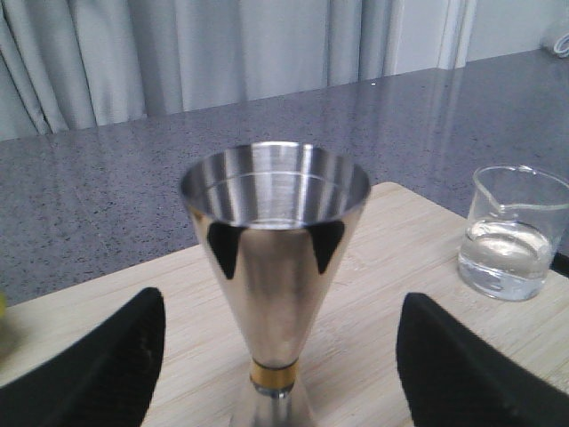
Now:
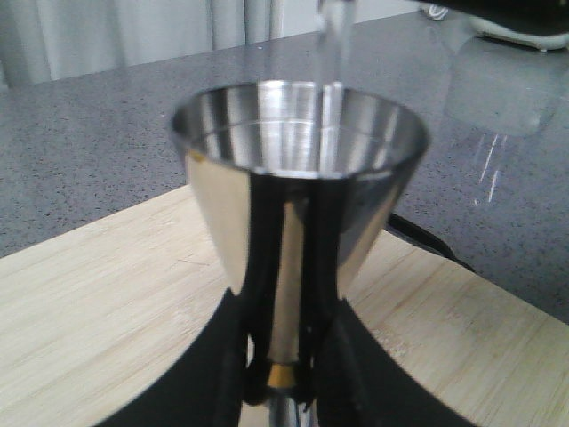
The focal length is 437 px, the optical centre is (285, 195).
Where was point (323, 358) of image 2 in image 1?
on the gripper
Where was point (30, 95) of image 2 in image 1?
[166, 123]
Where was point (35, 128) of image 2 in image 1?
[171, 151]
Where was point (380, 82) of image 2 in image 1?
[507, 116]
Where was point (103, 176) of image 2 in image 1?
hidden
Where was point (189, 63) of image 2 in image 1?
[305, 98]
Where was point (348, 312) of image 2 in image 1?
on the gripper
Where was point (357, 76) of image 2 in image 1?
[480, 111]
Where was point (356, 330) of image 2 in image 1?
on the gripper
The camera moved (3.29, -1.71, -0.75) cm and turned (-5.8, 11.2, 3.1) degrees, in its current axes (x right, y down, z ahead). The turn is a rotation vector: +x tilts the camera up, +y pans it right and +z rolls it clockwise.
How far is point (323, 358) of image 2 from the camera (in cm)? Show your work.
Same point in image 1: it moves with the camera, so can't triangulate
Depth by eye: about 8.1 cm
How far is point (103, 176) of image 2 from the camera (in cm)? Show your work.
Same point in image 1: hidden, so can't triangulate
Depth by eye: about 37.0 cm
